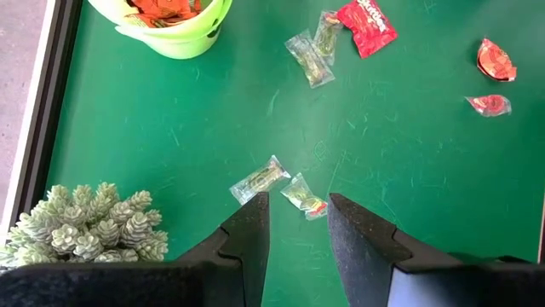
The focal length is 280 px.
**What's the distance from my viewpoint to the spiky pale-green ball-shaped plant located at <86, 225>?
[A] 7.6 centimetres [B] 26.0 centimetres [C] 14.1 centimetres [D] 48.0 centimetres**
[B] 26.0 centimetres

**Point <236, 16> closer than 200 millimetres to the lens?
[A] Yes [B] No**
[B] No

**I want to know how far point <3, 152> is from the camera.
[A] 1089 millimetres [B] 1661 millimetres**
[A] 1089 millimetres

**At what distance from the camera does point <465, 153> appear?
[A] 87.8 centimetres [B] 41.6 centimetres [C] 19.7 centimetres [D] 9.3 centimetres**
[B] 41.6 centimetres

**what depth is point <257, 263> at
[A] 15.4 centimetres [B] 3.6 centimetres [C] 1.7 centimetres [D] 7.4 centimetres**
[D] 7.4 centimetres

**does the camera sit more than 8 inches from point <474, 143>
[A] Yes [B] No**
[A] Yes

